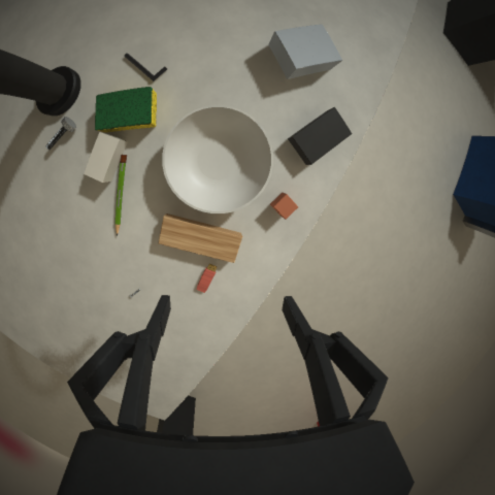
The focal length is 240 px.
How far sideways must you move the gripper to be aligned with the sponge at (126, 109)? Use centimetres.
13.2 centimetres left.
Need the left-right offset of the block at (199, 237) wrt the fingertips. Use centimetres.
3.2 centimetres left.
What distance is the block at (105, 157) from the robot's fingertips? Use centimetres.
27.0 centimetres.
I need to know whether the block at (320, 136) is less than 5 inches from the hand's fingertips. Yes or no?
No.
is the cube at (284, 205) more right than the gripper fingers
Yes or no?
Yes.
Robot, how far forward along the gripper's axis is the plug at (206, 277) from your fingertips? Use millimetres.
203 millimetres.
